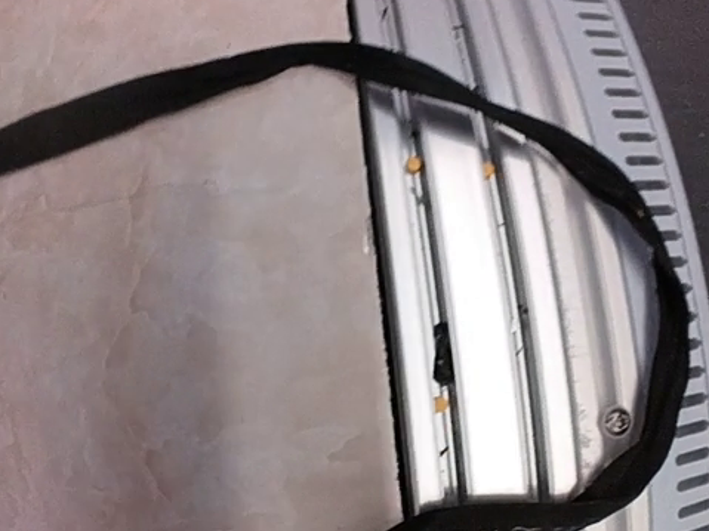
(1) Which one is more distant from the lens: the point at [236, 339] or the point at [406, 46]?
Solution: the point at [406, 46]
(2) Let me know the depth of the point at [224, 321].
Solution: around 17.7 cm
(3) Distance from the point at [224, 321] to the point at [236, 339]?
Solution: around 0.8 cm
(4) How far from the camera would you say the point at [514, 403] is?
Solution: around 16.9 cm
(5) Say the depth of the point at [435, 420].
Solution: around 16.8 cm
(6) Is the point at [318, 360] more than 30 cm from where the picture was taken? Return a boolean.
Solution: false
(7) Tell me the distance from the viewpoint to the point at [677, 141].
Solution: around 19.2 cm
